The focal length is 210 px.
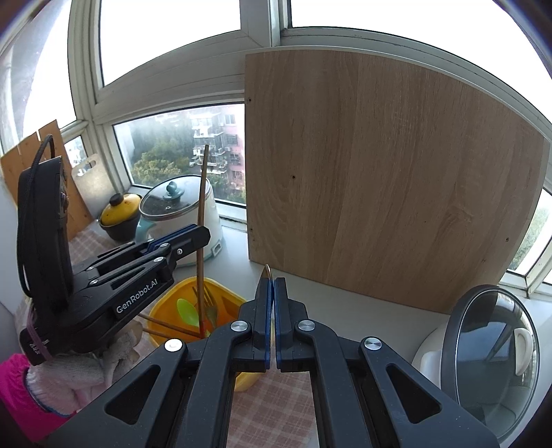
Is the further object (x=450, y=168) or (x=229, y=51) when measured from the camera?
(x=229, y=51)

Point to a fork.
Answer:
[209, 302]

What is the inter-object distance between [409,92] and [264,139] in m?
0.23

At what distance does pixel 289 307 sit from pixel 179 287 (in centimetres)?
21.0

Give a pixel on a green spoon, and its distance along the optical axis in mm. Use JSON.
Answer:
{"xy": [188, 310], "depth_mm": 244}

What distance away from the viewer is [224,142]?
1.562ft

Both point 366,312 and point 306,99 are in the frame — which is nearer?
point 306,99

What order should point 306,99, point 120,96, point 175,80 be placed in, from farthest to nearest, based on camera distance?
1. point 120,96
2. point 175,80
3. point 306,99

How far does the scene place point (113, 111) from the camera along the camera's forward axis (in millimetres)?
449

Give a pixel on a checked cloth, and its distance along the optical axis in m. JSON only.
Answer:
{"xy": [276, 407], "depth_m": 0.234}

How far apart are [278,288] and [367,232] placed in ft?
0.84

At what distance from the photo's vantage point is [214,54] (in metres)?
0.28

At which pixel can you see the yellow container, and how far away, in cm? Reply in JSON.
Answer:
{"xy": [166, 303], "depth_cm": 23.9}

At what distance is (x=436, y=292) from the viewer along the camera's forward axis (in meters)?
0.30

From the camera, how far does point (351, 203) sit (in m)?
0.31

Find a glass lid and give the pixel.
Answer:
(493,358)

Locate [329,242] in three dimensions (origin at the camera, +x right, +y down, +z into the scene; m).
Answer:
(0.099, 0.023, 0.359)

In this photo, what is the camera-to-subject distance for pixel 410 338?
0.29 metres

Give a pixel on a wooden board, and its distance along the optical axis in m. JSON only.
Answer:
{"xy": [380, 179], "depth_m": 0.269}

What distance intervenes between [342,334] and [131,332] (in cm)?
32.7

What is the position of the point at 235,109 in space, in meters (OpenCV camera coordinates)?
(-0.079, -0.260, 0.404)

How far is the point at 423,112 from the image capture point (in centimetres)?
19.4

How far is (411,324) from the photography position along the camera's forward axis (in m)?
0.32
